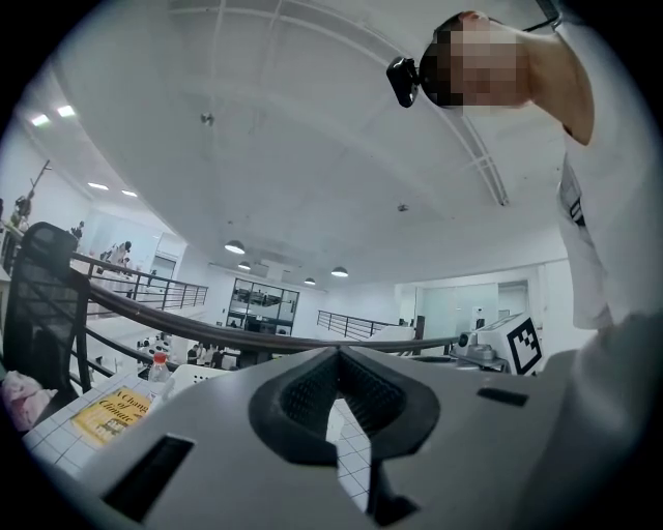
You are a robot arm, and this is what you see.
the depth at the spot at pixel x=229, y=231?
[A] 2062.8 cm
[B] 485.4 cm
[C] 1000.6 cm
[B]
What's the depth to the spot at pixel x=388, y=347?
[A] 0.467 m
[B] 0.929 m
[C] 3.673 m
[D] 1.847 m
[B]
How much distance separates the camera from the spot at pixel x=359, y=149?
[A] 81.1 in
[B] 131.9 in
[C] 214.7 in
[A]
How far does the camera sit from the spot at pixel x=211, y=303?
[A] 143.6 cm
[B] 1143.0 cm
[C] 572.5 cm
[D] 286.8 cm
[C]
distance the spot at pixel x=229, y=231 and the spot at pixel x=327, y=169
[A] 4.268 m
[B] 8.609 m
[A]
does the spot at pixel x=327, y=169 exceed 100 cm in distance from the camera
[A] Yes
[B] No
[A]
